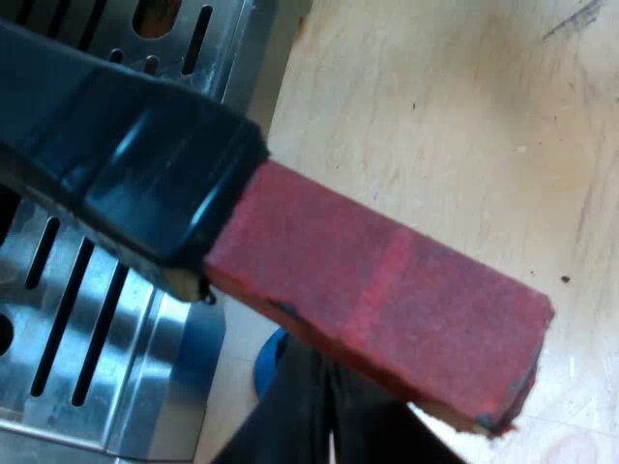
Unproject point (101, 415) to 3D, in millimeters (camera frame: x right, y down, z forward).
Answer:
(-75, 59, 207)

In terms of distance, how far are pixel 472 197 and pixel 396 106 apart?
0.208 ft

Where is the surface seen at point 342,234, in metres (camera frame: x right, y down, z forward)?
(0.004, -0.002, 0.086)

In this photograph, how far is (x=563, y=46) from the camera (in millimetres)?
325

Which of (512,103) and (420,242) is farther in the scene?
(512,103)

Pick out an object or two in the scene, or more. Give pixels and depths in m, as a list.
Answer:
- slotted drip tray [77, 329]: 0.216 m

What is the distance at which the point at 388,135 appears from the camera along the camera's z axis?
1.005 ft

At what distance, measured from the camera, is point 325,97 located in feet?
1.03

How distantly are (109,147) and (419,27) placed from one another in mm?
276

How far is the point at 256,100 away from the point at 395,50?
0.275 feet

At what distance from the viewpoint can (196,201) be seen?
86mm

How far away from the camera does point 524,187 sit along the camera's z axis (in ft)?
0.98

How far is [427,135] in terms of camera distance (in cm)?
30.7

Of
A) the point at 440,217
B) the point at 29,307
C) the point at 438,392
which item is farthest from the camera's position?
the point at 440,217

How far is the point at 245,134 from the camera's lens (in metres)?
0.09

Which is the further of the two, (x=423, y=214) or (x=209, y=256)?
(x=423, y=214)

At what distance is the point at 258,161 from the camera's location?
0.09 m

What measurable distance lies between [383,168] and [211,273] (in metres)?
0.22
